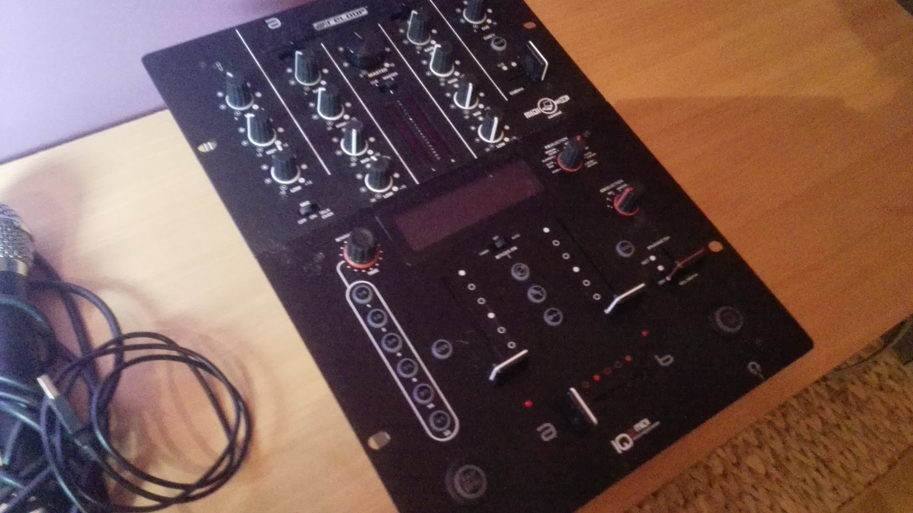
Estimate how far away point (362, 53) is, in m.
0.44
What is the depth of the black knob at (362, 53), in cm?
44.7
